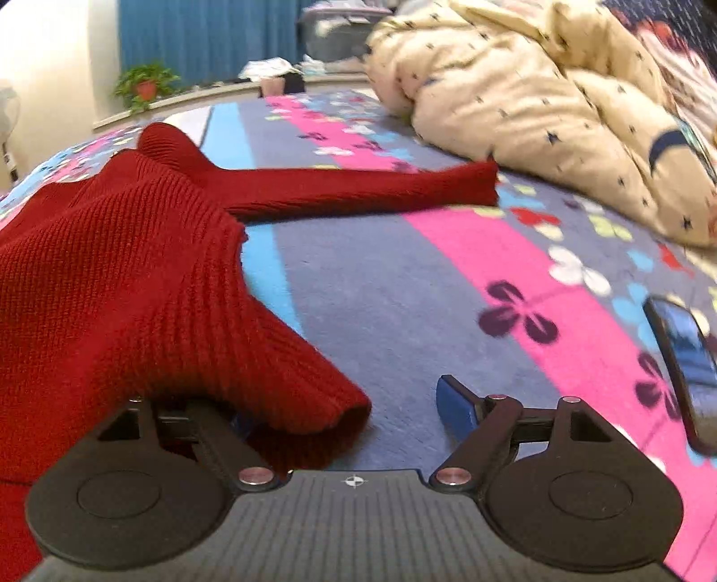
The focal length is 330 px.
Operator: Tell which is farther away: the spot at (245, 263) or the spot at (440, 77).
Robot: In terms of distance to the camera, between the spot at (245, 263) and the spot at (440, 77) the larger belongs to the spot at (440, 77).
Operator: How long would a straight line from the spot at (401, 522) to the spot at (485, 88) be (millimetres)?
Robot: The direct distance between the spot at (401, 522) and the spot at (485, 88) works out to 580 millimetres.
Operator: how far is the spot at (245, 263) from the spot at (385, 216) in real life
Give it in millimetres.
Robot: The distance of the spot at (385, 216) from the spot at (245, 263) is about 142 millimetres.
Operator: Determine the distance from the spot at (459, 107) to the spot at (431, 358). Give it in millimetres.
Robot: The spot at (431, 358) lies at a distance from the spot at (459, 107) of about 473 millimetres.
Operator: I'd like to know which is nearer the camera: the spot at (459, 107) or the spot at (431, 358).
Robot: Between the spot at (431, 358) and the spot at (459, 107), the nearer to the camera turns out to be the spot at (431, 358).
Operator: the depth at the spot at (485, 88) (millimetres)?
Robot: The spot at (485, 88) has a depth from the camera of 434 millimetres.
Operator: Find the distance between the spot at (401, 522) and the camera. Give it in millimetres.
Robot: The spot at (401, 522) is at a depth of 45 millimetres.
